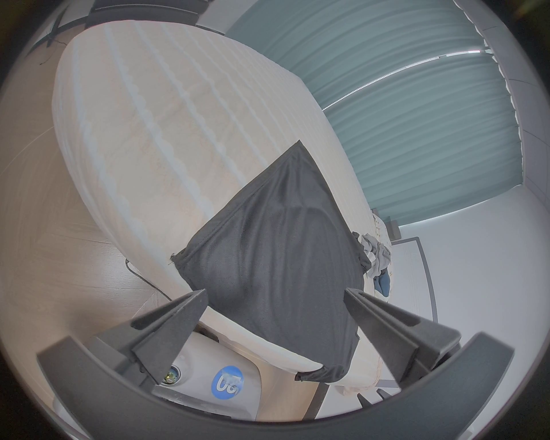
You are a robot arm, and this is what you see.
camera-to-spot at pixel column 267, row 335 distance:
0.177 metres
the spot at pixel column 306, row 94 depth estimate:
0.842 metres
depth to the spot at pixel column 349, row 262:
0.461 metres
